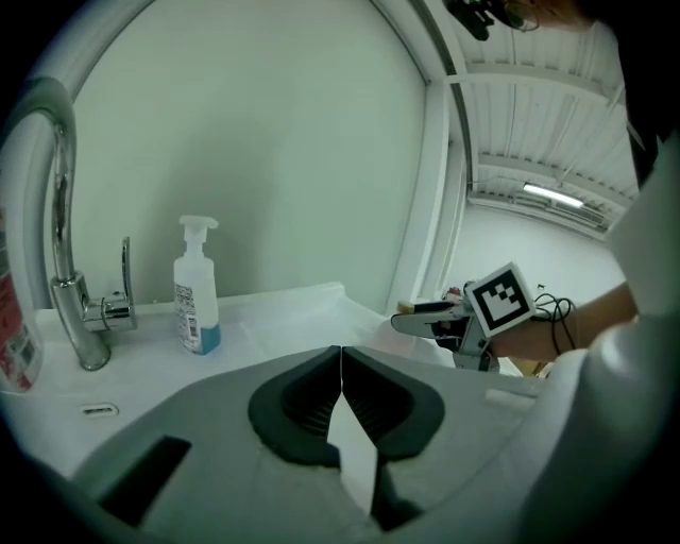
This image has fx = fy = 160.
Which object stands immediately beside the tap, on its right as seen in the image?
A translucent pump bottle stands immediately to the right of the tap.

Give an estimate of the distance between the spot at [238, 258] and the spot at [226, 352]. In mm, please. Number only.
250

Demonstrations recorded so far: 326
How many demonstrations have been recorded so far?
326 demonstrations

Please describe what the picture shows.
The picture is a wide-angle view from a gripper over a white sink area, with a chrome faucet, a pump bottle containing some blue liquid, and, at the right, a person's arm near another gripper device bearing a black-and-white square marker.

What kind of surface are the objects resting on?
They are resting on a white washbasin or sink countertop.

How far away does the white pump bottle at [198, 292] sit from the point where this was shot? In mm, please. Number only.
142

